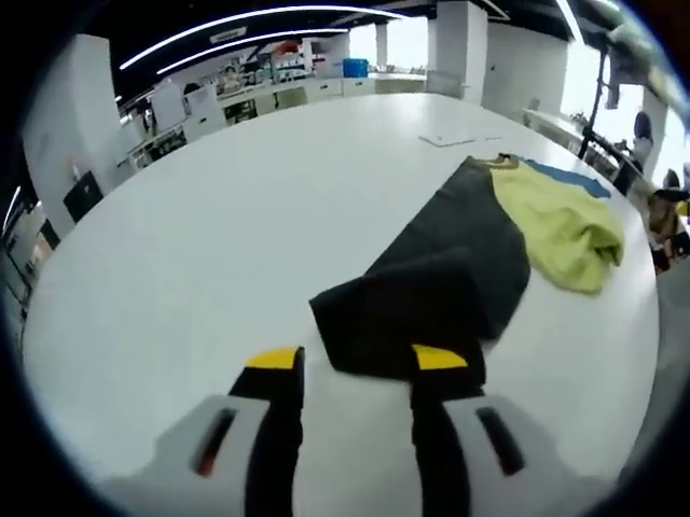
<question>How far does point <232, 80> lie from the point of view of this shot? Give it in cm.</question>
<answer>331.3cm</answer>
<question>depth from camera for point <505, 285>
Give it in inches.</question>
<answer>6.5in</answer>
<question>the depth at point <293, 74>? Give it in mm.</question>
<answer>4402mm</answer>
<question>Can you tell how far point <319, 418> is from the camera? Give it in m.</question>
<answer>0.114m</answer>
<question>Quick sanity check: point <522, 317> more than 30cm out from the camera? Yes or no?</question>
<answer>no</answer>
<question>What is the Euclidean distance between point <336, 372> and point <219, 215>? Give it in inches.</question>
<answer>9.3in</answer>
